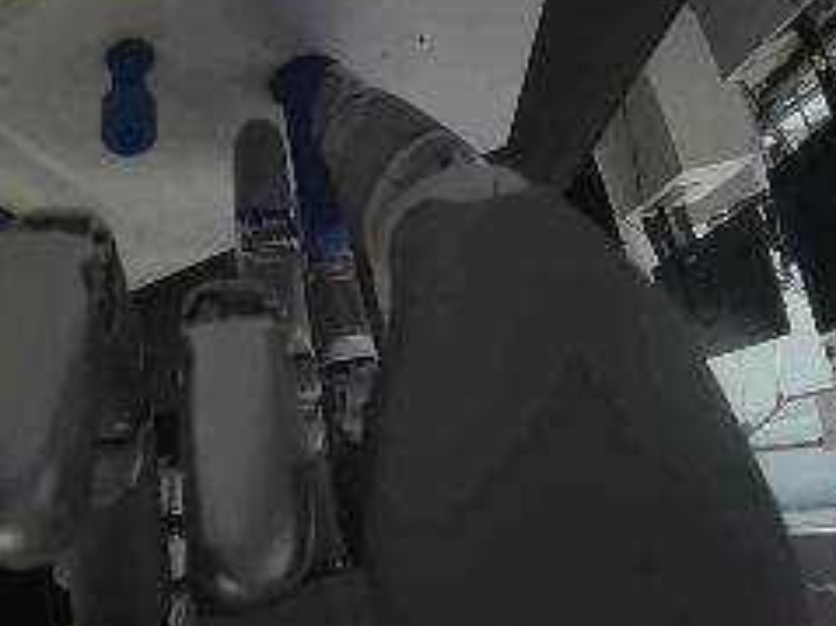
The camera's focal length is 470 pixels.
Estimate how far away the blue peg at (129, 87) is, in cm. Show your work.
Physical span ≈ 2.4 cm
Edges: (129, 40), (129, 159)
Apparent span = 159 - 40 = 119 px
Depth = focal length × physical span / apparent span = 470 × 2.4 / 119 = 9.5 cm
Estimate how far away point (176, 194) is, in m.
0.16
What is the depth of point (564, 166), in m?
0.32
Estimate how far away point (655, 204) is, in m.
1.67
